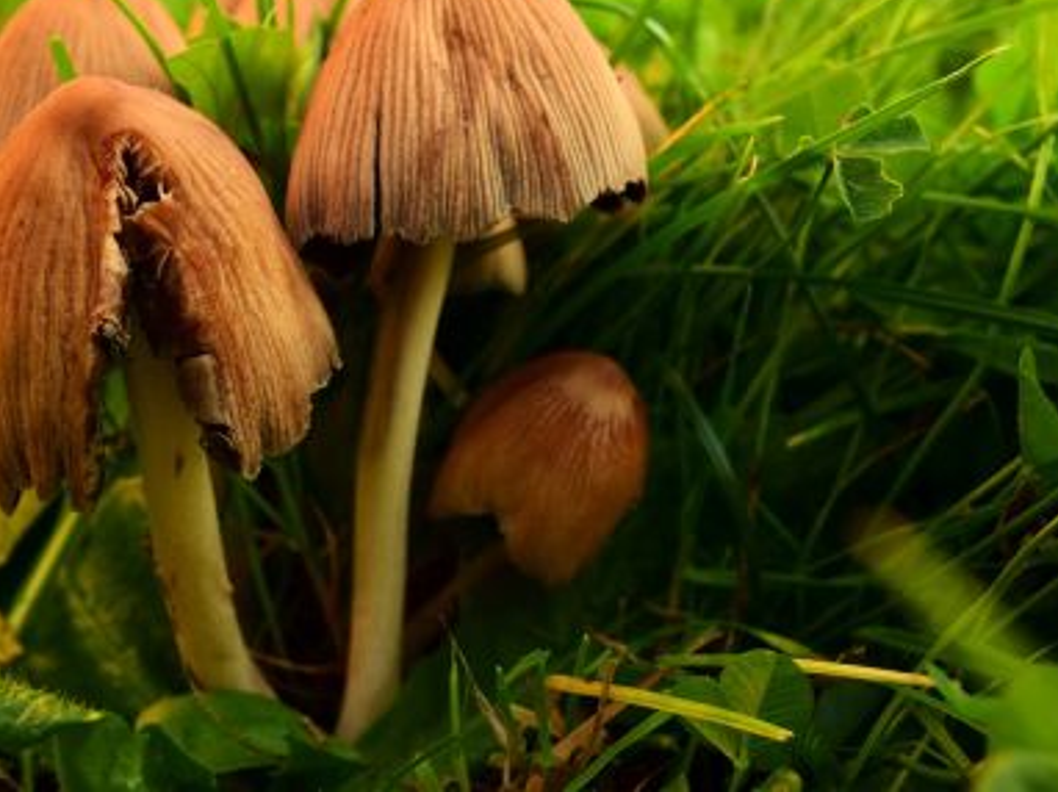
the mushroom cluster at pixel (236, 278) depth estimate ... 18 centimeters.
